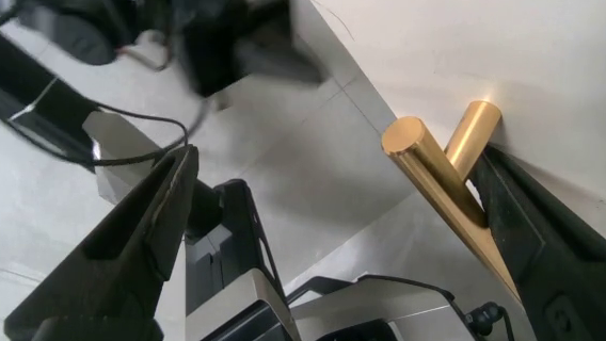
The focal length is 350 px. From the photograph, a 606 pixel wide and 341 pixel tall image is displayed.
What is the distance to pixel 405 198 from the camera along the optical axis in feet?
3.023

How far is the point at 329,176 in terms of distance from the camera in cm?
81.3

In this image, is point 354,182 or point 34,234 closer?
point 34,234

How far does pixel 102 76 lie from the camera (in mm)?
573

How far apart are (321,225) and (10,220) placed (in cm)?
63.7

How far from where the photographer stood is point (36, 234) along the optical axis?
2.105 ft

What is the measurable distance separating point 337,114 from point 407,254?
0.389m

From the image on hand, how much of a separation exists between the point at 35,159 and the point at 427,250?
0.790 m

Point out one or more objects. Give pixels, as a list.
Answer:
- handle (448, 181)

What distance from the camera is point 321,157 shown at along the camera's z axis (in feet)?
2.528

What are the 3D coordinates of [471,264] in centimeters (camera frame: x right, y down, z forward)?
(35.5, 19.9, 73.6)

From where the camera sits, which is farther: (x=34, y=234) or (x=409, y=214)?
(x=409, y=214)

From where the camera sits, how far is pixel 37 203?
1.994 feet

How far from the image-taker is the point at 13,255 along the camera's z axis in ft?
2.145

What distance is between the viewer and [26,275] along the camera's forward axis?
685mm

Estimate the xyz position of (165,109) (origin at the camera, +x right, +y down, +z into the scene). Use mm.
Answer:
(-245, -110, 628)

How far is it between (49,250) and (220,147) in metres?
0.374

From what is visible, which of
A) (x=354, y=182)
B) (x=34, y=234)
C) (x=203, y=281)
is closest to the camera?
(x=203, y=281)
